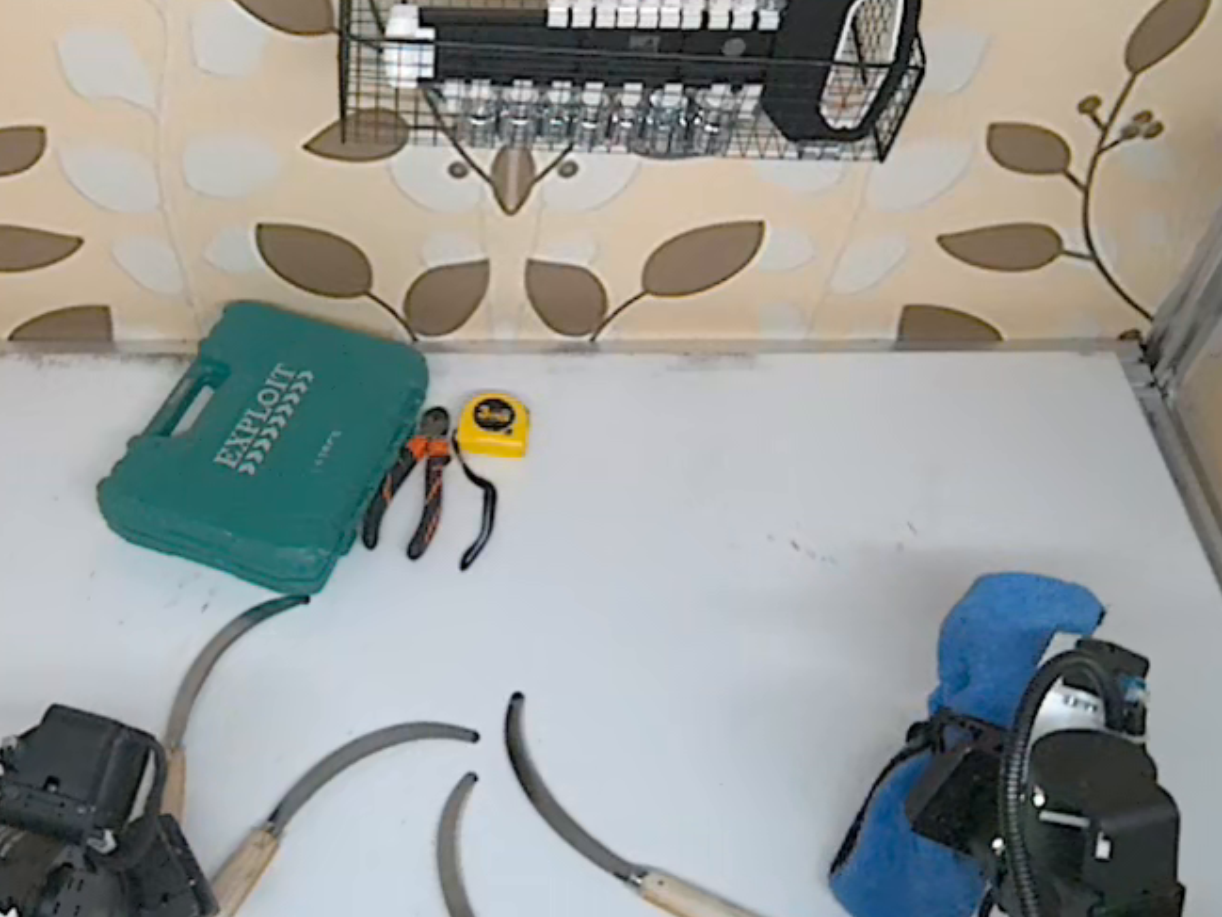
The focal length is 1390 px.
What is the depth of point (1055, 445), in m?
1.179
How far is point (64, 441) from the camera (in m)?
1.185
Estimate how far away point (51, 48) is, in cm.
104.4
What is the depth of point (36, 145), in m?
1.107
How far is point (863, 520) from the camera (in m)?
1.112
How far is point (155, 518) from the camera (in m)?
1.073
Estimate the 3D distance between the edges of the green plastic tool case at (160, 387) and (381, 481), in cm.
21.4
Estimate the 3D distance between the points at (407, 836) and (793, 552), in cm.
38.6
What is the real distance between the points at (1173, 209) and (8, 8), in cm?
94.6
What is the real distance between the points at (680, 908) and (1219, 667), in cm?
47.7
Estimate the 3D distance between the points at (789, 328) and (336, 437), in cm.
44.2
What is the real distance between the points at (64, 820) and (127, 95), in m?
0.607
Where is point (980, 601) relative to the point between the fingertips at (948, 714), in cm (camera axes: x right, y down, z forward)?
1.3, -7.3, -1.8
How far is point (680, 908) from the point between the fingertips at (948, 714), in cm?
21.1
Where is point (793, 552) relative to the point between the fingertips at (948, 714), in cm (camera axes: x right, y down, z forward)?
-3.8, -9.2, 22.2
